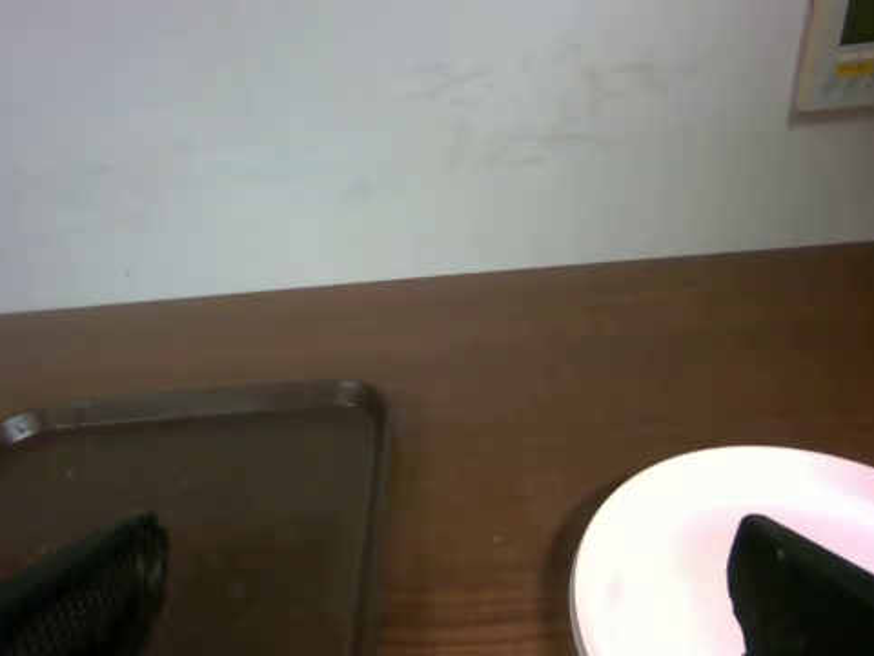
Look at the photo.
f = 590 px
(1) How far is the brown tray seen at x=254, y=463 from me, looking through this camera? Measure in m. Number only.
Solution: 0.39
(2) sideways offset the brown tray seen at x=254, y=463 vs gripper
Measure in m. Number only. Use signs: + is left.
Solution: 0.13
(3) What direction, left or right, puts the gripper in line with the smeared plate seen at x=650, y=593?
Solution: right
(4) How far forward is the smeared plate seen at x=650, y=593, measured from the fingertips along where the gripper points? Measure in m. Number only.
Solution: 0.13
